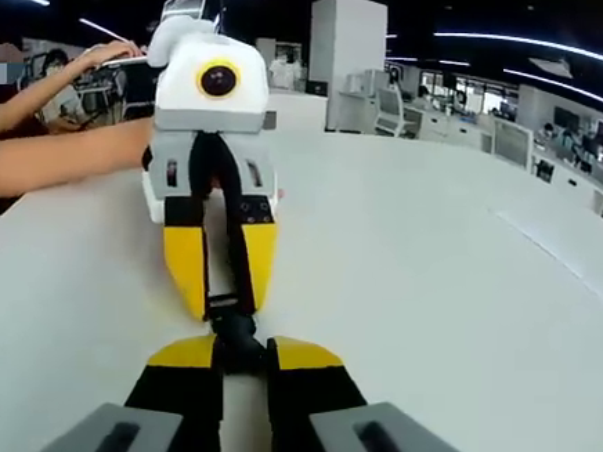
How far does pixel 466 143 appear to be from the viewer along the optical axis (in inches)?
88.79

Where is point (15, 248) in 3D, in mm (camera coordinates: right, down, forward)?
(-220, 22, 145)

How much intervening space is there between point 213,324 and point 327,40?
17.265 ft

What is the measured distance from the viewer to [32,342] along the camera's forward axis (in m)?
0.090

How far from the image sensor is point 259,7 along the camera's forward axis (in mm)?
4460

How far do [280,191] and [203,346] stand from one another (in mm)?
214

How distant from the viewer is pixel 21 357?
0.262 ft

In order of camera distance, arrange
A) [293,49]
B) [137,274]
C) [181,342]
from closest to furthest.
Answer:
[181,342]
[137,274]
[293,49]

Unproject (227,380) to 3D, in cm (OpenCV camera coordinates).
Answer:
(-2.8, 6.6, 10.7)

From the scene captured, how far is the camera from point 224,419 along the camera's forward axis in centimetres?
9.2

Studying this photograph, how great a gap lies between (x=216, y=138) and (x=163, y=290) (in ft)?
0.361

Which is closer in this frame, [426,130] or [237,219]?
[237,219]

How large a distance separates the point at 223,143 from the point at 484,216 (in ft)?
1.024

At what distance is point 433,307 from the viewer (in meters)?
0.165

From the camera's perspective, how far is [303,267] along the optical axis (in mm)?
189

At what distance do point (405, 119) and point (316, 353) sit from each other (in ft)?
11.716

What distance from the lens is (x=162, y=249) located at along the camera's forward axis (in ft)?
0.605

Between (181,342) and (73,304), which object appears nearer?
(181,342)

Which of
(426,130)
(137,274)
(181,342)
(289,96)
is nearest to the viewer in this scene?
(181,342)

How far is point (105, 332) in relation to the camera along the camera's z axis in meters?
0.113

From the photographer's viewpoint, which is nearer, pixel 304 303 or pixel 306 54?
pixel 304 303

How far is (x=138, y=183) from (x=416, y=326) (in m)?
0.298

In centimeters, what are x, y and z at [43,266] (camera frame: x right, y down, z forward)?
(-17.3, 3.1, 13.9)
